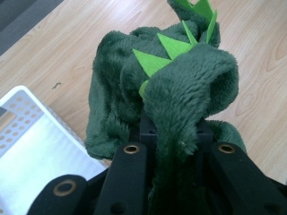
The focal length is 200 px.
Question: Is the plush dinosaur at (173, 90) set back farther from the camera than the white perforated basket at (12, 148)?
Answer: no

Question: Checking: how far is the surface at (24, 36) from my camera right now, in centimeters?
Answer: It's roughly 44.8 centimeters from the lens.

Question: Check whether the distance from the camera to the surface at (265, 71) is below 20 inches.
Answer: yes

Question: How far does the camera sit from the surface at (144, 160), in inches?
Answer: 2.7 inches or so.

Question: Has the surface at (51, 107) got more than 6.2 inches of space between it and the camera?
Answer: yes

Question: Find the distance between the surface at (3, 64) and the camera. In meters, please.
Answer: That's 0.429 meters.

